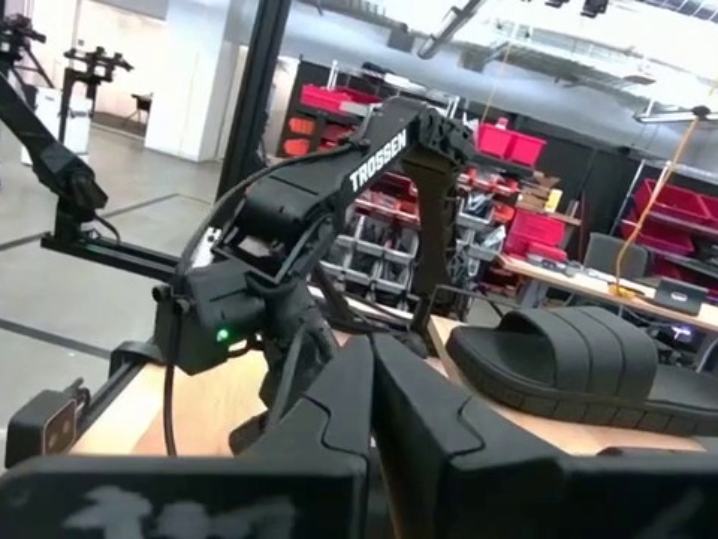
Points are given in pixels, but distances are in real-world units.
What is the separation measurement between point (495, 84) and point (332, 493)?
4878 millimetres

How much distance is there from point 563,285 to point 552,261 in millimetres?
199

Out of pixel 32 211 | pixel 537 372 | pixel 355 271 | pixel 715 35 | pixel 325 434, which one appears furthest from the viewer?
pixel 715 35

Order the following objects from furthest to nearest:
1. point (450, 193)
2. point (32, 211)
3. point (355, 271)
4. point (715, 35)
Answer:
point (715, 35) → point (32, 211) → point (355, 271) → point (450, 193)

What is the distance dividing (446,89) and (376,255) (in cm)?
289.3

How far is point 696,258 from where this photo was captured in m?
4.103

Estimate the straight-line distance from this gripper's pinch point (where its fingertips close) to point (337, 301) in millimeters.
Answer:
641

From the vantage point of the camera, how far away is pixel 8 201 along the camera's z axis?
307.5 centimetres

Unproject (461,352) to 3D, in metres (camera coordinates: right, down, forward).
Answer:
(0.075, 0.061, 0.363)

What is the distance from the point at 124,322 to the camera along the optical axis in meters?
2.077

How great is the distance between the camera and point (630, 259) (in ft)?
9.299

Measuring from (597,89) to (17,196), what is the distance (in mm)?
4814

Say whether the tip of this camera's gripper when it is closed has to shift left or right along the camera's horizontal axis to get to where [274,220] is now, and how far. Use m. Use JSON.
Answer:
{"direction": "left", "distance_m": 0.068}

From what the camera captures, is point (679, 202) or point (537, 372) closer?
point (537, 372)

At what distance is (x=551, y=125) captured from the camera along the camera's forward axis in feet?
14.554

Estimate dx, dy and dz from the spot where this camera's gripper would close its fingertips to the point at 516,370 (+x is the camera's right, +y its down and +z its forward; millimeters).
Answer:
(108, 53, 239)

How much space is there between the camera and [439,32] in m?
4.177

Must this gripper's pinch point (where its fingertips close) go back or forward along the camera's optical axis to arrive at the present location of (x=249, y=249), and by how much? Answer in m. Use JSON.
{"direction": "forward", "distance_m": 0.274}

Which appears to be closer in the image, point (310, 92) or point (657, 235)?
point (310, 92)

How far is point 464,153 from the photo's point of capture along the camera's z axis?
1.837 feet

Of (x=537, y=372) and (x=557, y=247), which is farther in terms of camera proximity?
(x=557, y=247)

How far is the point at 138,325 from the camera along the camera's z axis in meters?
2.099

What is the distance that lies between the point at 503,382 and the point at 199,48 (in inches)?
204.02

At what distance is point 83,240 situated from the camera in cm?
72.8

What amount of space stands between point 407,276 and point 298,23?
10.948 feet

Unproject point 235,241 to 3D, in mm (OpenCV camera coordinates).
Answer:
(-102, -23, 389)

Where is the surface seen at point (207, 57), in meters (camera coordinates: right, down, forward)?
(-1.519, -2.111, 4.690)
